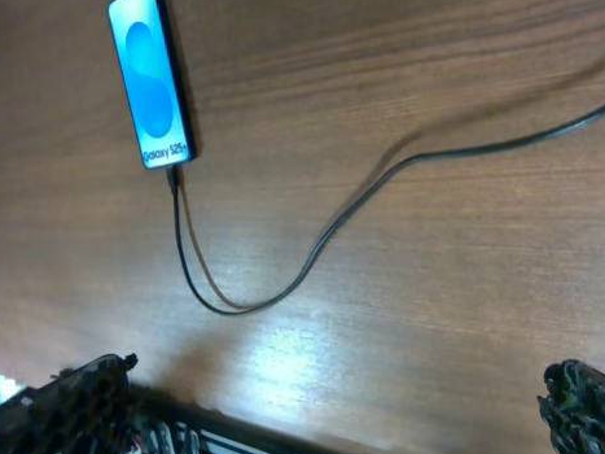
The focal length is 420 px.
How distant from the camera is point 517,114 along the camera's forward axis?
0.775 ft

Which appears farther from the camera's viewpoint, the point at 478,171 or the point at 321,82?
the point at 321,82

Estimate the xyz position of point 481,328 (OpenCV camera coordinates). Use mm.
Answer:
(122, 69, 278)

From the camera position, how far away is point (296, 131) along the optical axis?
330mm

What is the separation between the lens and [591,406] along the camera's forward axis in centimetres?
7.4

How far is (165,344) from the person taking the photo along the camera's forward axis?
50.3cm

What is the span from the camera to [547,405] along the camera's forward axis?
9.1 cm

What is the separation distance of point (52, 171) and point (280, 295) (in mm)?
378

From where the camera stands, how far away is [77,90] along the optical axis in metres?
0.49

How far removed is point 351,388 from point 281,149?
0.684 feet

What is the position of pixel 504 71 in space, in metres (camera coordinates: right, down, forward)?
(0.118, -0.090, 0.236)

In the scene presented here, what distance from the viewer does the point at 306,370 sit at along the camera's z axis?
1.250 ft

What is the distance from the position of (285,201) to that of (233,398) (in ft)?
0.77

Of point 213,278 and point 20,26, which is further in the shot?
point 20,26

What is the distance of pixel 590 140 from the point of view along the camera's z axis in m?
0.22

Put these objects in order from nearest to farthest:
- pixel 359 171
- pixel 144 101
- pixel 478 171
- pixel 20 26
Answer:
pixel 478 171
pixel 359 171
pixel 144 101
pixel 20 26

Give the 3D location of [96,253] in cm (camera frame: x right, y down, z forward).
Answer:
(-25.7, 3.3, 54.7)

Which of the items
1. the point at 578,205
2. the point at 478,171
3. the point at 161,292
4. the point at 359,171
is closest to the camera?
the point at 578,205

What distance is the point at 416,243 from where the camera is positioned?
11.48 inches

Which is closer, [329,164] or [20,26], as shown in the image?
[329,164]

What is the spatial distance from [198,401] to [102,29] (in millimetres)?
414

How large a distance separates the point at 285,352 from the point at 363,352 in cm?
8.4

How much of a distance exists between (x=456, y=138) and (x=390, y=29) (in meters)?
0.08
